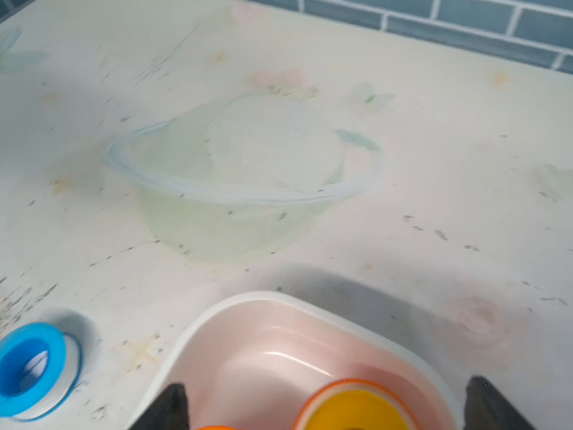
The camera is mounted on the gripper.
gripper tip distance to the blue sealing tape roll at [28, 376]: 28.3 centimeters
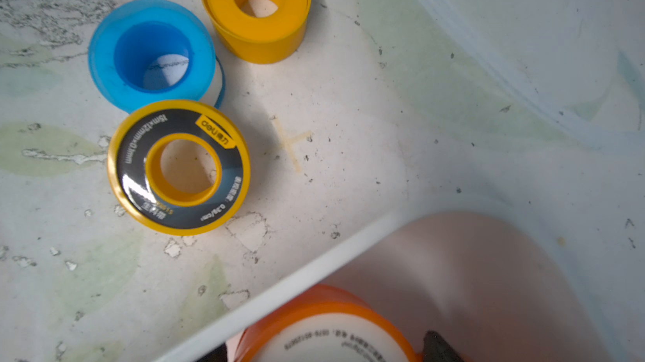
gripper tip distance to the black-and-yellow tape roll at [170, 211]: 7.9 centimeters
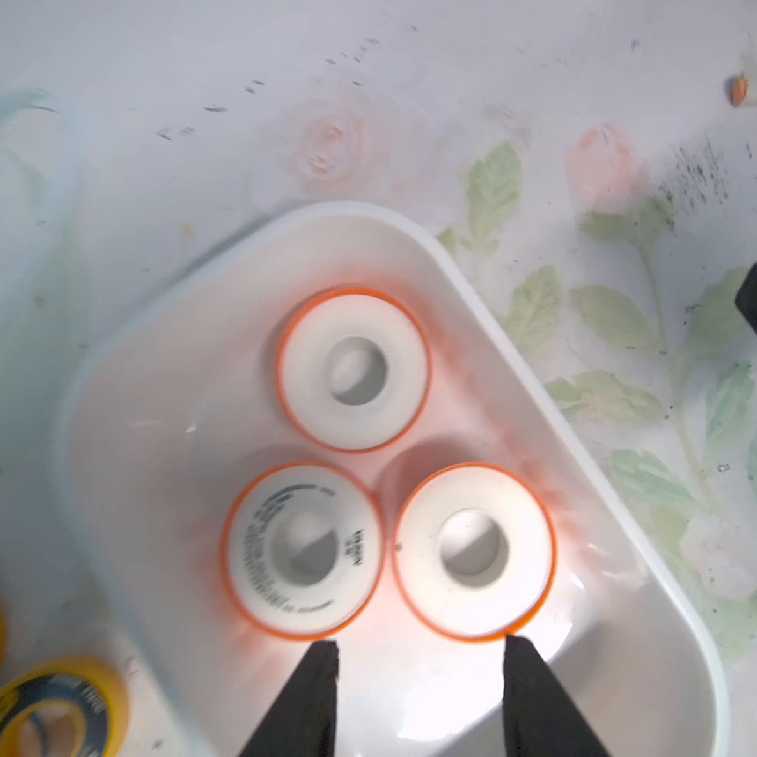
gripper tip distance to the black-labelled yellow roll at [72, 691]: 18.5 centimeters
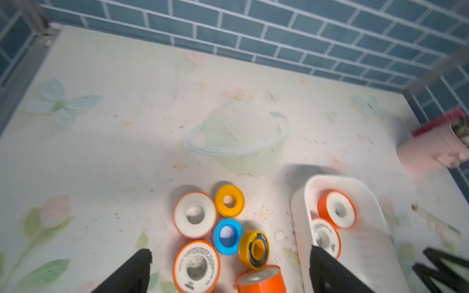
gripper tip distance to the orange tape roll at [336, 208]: 33.4 centimeters
